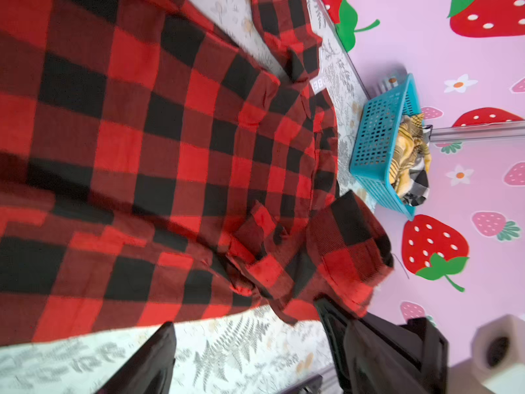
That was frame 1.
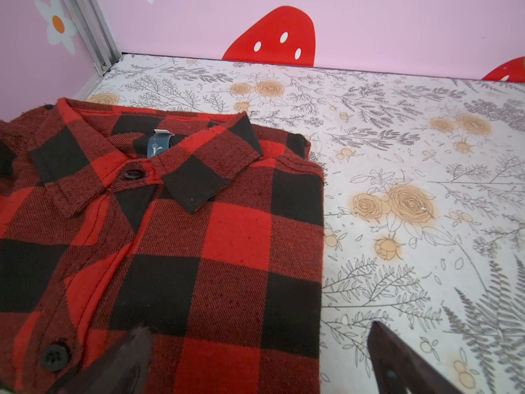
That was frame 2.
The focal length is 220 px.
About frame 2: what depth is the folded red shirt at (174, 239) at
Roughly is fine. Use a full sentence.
Judging by eye, the folded red shirt at (174, 239) is 130 millimetres from the camera.
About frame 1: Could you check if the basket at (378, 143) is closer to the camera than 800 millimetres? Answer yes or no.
yes
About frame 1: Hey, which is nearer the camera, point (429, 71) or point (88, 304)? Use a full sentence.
Between point (429, 71) and point (88, 304), the one closer to the camera is point (88, 304).
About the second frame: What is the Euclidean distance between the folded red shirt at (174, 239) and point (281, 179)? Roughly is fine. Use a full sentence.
The folded red shirt at (174, 239) and point (281, 179) are 81 millimetres apart.
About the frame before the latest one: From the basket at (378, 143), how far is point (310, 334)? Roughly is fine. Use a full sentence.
As the crow flies, the basket at (378, 143) to point (310, 334) is 450 millimetres.
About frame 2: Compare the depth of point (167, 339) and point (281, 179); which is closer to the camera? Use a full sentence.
Looking at point (167, 339) and point (281, 179), what sits nearer the lens is point (167, 339).
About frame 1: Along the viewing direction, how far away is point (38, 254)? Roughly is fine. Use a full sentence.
Judging by eye, point (38, 254) is 175 millimetres from the camera.
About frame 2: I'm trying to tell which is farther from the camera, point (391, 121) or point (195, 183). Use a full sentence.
Of point (391, 121) and point (195, 183), the more distant from the viewpoint is point (391, 121).
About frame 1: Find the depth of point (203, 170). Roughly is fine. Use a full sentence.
Relative to the camera, point (203, 170) sits at a depth of 280 millimetres.
